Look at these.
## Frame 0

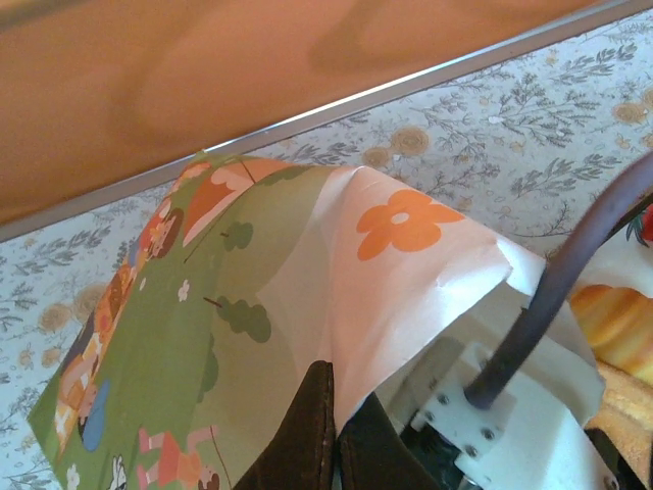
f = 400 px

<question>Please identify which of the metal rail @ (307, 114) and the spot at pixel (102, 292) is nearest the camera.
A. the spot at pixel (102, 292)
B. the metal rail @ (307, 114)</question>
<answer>A</answer>
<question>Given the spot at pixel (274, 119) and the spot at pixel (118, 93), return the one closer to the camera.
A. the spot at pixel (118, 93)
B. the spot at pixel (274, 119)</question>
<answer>A</answer>
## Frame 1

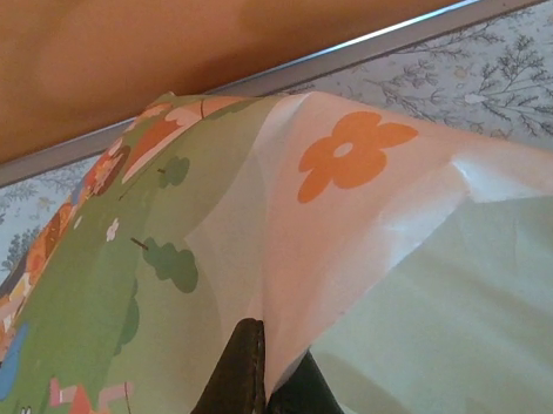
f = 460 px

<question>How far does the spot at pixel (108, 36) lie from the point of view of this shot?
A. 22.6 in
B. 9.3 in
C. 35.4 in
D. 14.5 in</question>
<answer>D</answer>
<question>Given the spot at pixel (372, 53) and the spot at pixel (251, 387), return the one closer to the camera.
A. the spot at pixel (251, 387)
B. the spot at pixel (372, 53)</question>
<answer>A</answer>
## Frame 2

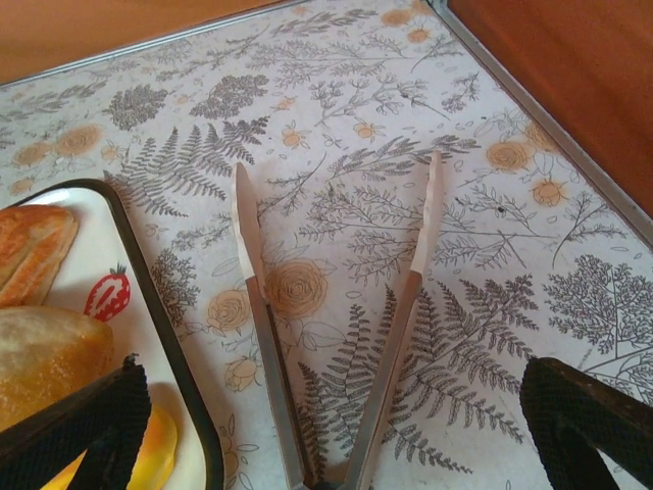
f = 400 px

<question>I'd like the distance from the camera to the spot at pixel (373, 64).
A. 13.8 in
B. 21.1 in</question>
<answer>A</answer>
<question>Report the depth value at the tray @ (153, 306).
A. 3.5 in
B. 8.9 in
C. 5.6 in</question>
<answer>B</answer>
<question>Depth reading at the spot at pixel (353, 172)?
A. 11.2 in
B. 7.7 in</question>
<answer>A</answer>
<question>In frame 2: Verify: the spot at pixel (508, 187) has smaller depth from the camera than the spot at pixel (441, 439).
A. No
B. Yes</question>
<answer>A</answer>
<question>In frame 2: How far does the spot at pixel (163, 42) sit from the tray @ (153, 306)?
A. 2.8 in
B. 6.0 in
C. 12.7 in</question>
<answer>C</answer>
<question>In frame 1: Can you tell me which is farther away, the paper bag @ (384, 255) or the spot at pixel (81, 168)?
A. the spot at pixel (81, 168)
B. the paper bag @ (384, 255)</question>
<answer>A</answer>
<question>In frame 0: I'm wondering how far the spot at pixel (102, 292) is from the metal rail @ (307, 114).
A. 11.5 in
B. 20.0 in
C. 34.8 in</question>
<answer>A</answer>
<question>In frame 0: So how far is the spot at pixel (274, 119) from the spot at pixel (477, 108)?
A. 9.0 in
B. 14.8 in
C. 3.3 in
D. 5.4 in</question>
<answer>A</answer>
